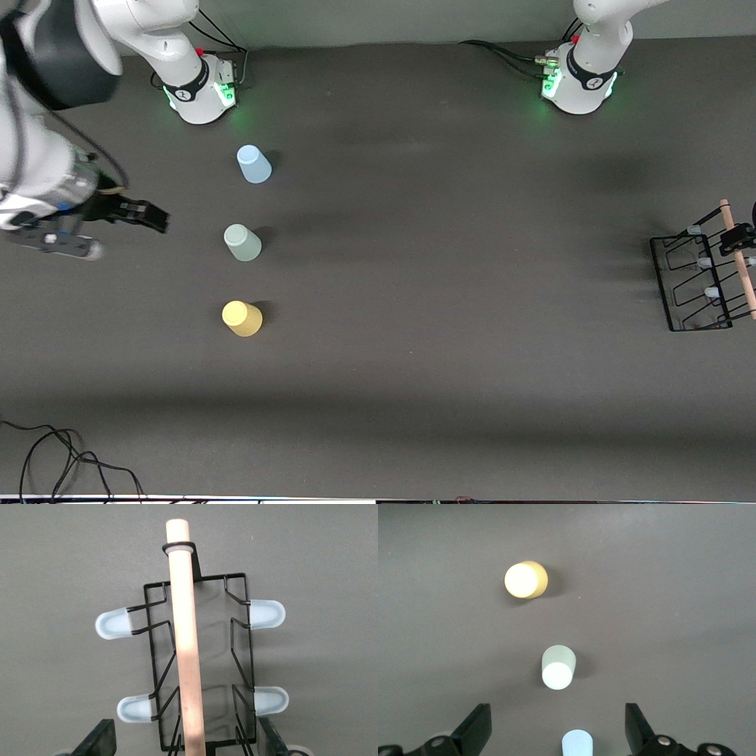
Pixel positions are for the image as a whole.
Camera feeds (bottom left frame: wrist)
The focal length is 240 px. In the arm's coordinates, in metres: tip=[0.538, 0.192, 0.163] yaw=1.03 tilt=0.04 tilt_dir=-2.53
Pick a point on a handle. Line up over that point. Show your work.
Handle: at (188, 658)
Spot straight below the gripper: (187, 733)
Gap right in the image ≈ 0.003 m
Gap up in the image ≈ 0.053 m
Image right, in the arm's axes = (cos(yaw), sin(yaw)) = (cos(1.03), sin(1.03)) = (0.515, 0.857)
Image up, in the arm's axes = (-sin(yaw), cos(yaw)) = (-0.857, 0.515)
Move = gap right · image right + gap up · image up = 0.003 · (0.515, 0.857) + 0.053 · (-0.857, 0.515) = (-0.044, 0.030) m
Goal = tip + move = (0.538, 0.192) + (-0.044, 0.030) = (0.494, 0.222) m
Distance to move = √((-0.044)² + 0.030²) = 0.053 m
Lined up before the move (within 0.02 m)? 0.053 ≥ 0.02, so no
